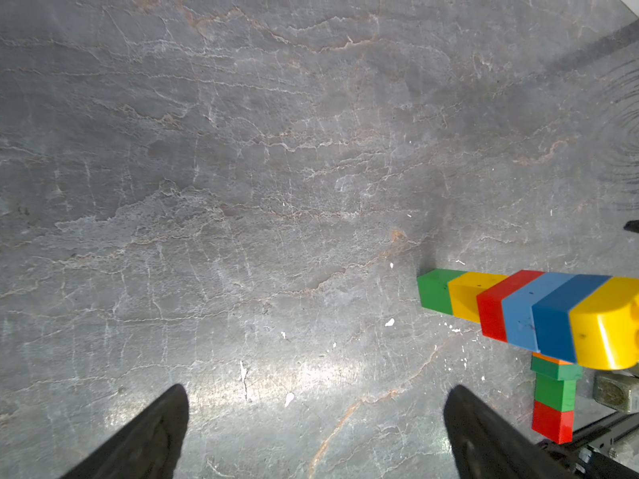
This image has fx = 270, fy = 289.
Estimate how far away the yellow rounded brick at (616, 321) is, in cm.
15.1
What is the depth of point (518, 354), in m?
0.361
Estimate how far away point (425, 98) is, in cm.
28.7
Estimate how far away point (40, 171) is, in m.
0.157
